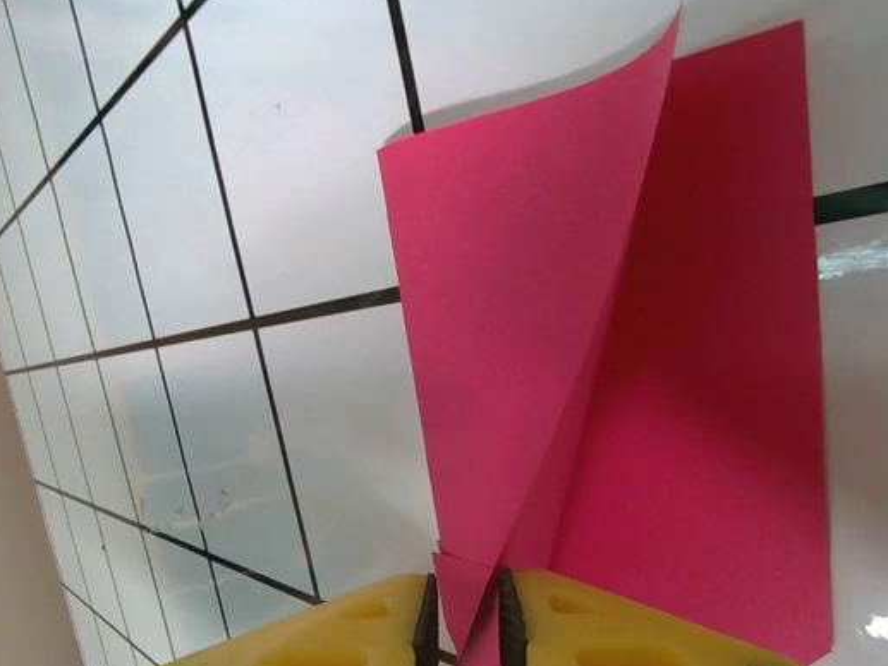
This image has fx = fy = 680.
The side offset from the fingertips to the paper at (696, 368) works out to 38 mm right.
Relative to the camera, the paper at (696, 368) sits at a depth of 112 mm.
To line the gripper up with the paper at (696, 368) in its own frame, it must move 20 mm up.
